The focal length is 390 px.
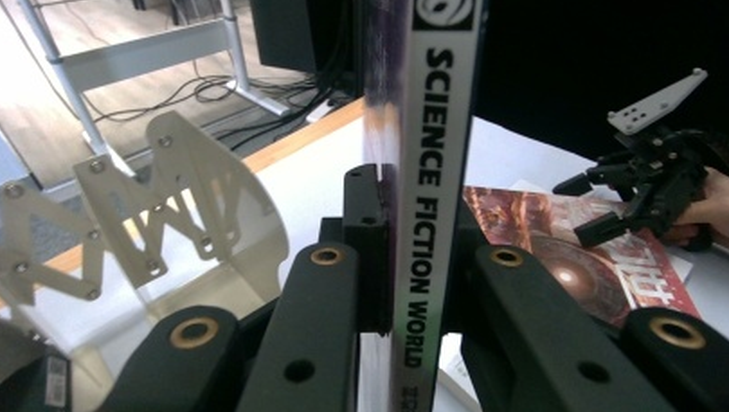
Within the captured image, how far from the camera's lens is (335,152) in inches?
21.71

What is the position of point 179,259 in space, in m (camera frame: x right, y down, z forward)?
(-0.190, 0.055, 0.401)

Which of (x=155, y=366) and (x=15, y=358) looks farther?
(x=15, y=358)

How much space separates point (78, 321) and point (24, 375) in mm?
60

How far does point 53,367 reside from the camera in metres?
0.295

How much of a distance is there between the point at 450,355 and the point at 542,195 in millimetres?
230

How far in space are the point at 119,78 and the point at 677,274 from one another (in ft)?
6.508

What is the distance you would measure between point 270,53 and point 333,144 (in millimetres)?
1784

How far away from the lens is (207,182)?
313mm

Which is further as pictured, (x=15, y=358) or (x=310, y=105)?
(x=310, y=105)

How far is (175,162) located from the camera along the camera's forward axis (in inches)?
12.22

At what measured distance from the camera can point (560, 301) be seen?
0.063m

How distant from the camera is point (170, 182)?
1.042 feet

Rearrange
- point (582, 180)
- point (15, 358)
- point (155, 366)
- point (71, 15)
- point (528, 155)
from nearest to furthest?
point (155, 366), point (15, 358), point (582, 180), point (528, 155), point (71, 15)

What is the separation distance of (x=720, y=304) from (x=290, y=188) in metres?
0.458

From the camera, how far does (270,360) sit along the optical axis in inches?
2.02

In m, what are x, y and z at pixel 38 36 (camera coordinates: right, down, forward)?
(-1.180, -0.614, 1.412)

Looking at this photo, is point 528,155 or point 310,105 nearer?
point 528,155

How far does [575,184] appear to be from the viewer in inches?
17.65

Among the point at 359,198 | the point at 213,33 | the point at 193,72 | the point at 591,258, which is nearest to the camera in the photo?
the point at 359,198

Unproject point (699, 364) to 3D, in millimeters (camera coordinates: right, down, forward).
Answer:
(45, 21, 51)

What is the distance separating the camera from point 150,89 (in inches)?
86.63

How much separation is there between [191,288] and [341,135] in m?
0.307
